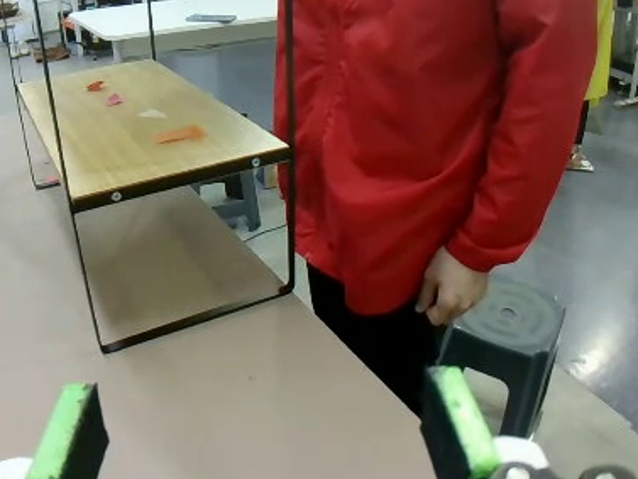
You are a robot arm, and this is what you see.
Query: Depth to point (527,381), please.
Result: Approx. 121.4 centimeters.
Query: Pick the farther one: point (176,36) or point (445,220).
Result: Point (176,36).
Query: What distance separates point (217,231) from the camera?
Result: Approx. 73.5 centimeters.
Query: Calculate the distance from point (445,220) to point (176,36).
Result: Approx. 151.4 centimeters.
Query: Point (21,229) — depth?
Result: Approx. 71.8 centimeters.
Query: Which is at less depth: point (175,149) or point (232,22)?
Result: Point (175,149).
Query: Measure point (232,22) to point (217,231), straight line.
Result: Approx. 145.0 centimeters.
